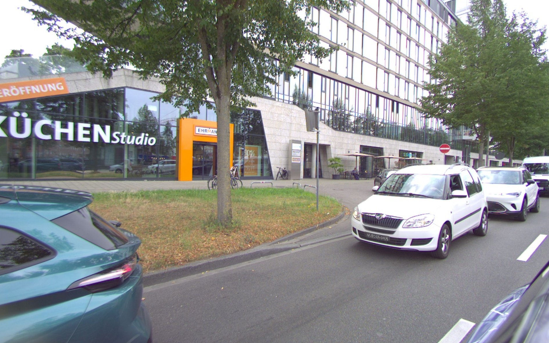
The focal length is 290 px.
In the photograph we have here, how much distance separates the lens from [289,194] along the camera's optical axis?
12650 millimetres

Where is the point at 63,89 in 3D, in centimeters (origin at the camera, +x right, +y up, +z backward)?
(-1103, 409, -1475)

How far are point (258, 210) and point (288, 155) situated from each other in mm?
17473

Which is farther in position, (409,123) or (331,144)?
(409,123)

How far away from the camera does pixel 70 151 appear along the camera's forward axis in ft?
49.4

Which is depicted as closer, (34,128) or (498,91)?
(34,128)

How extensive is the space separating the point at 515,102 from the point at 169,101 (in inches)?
729

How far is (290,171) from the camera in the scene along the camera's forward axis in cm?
2494

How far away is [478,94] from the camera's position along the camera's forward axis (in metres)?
20.0

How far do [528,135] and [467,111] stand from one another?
11.1 m

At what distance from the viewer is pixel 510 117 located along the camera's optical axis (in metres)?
19.5

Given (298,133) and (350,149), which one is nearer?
(298,133)

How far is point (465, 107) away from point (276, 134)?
13753 millimetres

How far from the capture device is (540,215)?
936 centimetres

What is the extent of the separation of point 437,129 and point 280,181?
126 feet

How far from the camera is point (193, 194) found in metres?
11.2

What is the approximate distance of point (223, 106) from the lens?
6066 mm

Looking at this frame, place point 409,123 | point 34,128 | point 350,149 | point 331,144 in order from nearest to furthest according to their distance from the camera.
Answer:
1. point 34,128
2. point 331,144
3. point 350,149
4. point 409,123

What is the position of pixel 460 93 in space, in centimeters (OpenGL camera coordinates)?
(1271, 514, -1974)

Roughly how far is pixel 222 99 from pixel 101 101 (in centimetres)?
2524

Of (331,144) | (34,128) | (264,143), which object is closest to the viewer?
(34,128)

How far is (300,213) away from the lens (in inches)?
318

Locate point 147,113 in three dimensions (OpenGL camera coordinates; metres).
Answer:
(-17.94, 7.91, -39.99)
